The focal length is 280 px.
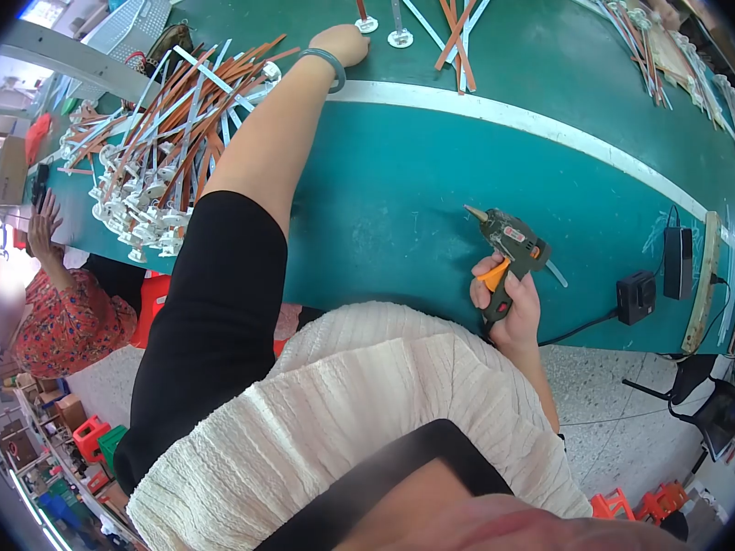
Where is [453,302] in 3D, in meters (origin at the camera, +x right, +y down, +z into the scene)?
(0.115, 0.036, 0.367)

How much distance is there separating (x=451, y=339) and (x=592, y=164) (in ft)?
1.193

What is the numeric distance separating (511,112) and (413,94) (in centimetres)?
14.3

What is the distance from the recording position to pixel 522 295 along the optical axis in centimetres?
27.6

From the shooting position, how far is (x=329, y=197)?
376 mm

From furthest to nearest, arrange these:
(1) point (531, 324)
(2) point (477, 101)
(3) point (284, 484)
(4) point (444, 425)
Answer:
(2) point (477, 101), (1) point (531, 324), (4) point (444, 425), (3) point (284, 484)

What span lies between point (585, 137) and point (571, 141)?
36mm

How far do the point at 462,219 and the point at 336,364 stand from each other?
0.858 ft

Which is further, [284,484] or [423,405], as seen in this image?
[423,405]

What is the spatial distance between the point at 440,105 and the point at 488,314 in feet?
0.938

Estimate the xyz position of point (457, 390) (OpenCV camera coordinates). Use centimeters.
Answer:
(7.8, 10.0, 22.3)

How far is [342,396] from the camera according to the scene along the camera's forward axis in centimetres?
16.4

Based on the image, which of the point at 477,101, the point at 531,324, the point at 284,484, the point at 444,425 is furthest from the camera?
the point at 477,101

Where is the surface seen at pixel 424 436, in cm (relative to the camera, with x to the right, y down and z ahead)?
(4.1, 11.8, 18.0)

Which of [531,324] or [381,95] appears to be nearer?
[531,324]

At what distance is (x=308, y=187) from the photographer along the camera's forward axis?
1.259 ft

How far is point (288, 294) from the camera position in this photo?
1.380 feet

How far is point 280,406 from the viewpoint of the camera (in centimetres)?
13.3

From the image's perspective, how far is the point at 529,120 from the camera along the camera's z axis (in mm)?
315

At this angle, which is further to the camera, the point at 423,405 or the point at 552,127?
the point at 552,127

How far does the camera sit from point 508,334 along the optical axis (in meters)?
0.310

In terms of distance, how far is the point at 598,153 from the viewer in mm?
303

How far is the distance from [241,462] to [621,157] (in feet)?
1.947
